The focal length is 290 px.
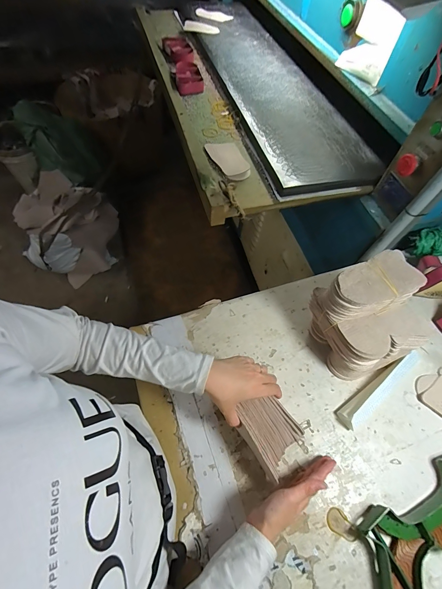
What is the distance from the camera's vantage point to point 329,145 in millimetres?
726

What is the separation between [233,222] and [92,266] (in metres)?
0.865

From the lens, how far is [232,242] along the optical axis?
1.684m

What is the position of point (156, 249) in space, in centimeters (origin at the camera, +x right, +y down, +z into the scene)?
(-37.6, -26.1, 167.9)

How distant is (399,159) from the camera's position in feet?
1.928

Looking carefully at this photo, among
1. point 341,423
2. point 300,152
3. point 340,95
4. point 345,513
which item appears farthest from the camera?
point 340,95

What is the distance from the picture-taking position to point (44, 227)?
4.631 ft

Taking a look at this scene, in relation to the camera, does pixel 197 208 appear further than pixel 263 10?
Yes

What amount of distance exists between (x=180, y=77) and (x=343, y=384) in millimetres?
954

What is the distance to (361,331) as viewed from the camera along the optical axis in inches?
18.93

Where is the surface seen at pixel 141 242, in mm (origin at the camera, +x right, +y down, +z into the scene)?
(-478, -314, 1710)

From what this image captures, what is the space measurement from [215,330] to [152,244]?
4.015 ft

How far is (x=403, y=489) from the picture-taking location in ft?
1.531

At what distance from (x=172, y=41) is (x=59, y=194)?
94.9cm

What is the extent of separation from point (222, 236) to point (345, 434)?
1349 mm

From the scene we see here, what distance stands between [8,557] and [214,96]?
1024 millimetres

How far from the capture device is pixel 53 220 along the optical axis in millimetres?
1424

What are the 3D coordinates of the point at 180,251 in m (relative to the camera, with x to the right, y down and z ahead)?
(-0.237, -0.251, 1.682)

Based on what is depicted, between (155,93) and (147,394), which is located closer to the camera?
(147,394)

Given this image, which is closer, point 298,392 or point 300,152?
point 298,392

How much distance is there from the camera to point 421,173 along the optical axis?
0.559 m

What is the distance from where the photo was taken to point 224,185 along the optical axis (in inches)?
25.02

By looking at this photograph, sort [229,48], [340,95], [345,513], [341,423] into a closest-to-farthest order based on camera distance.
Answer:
[345,513]
[341,423]
[340,95]
[229,48]
